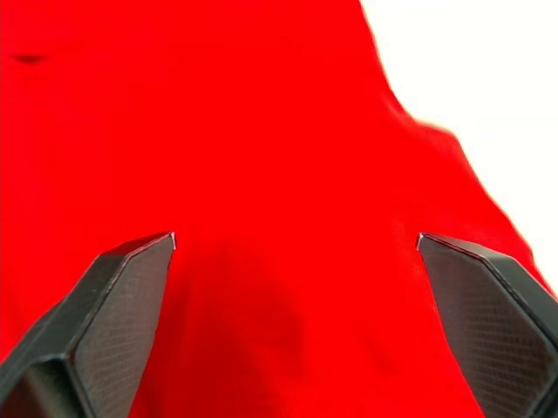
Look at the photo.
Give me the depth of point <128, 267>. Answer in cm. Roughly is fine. Estimated at 7 cm.
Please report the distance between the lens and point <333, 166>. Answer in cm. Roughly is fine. 18 cm.
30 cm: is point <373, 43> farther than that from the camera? No.
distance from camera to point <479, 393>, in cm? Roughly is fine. Point <479, 393> sits about 7 cm away.
